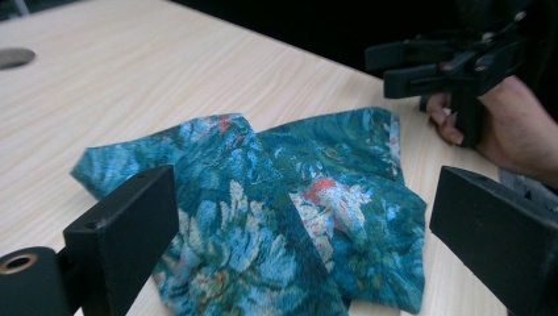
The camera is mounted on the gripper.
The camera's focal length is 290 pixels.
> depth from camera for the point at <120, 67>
33.6cm.
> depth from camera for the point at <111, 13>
42.4cm.
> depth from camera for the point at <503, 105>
25.2cm.
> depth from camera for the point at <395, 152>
28.0cm.
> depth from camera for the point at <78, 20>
39.9cm.
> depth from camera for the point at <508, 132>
26.6cm.
